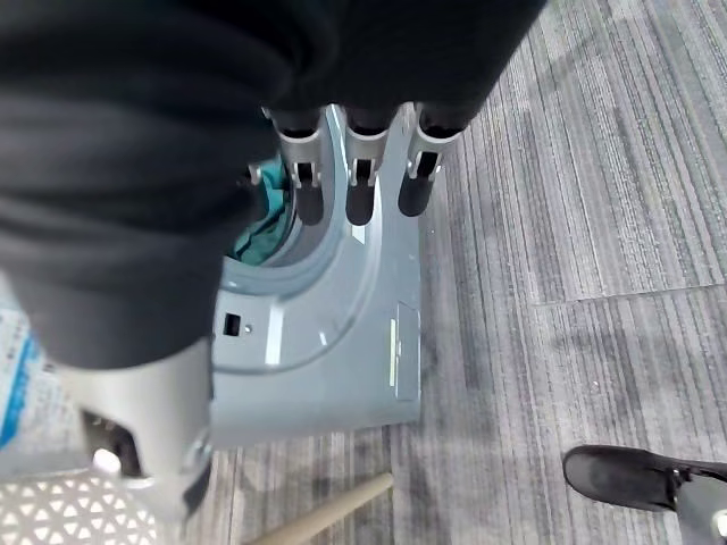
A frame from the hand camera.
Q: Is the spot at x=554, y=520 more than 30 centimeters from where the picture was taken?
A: yes
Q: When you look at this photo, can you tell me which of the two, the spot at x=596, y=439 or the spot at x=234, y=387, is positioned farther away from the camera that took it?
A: The farther one is the spot at x=596, y=439.
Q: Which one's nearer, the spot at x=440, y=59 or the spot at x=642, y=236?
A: The spot at x=440, y=59 is closer.
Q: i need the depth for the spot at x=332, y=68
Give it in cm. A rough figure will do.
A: I'd say 7 centimeters.
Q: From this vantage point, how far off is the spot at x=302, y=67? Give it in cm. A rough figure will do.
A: The camera is 6 centimeters from the spot at x=302, y=67.
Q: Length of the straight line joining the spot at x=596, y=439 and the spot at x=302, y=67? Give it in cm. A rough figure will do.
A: Around 59 centimeters, point to point.
